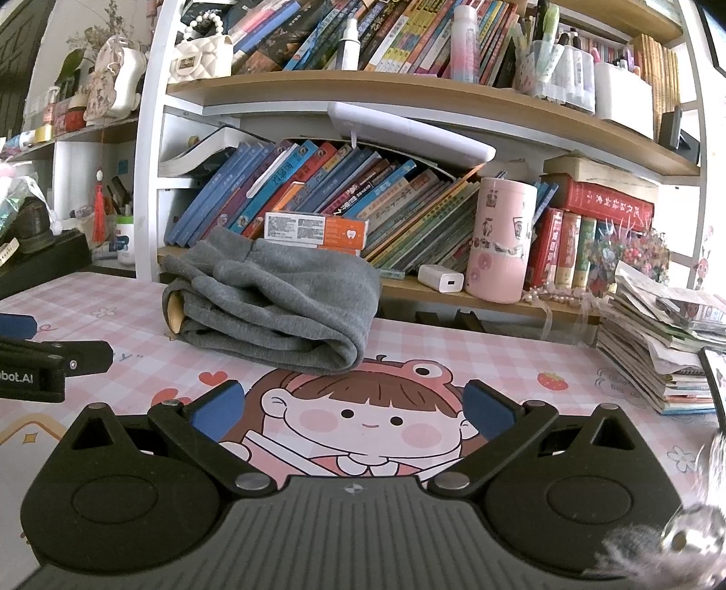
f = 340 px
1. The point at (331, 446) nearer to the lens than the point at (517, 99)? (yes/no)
yes
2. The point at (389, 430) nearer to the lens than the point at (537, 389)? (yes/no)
yes
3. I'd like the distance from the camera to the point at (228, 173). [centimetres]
Its depth is about 50.5 cm.
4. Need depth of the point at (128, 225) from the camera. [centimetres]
Around 52.9 cm.
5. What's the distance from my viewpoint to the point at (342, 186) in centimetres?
It's 47.7 cm away.
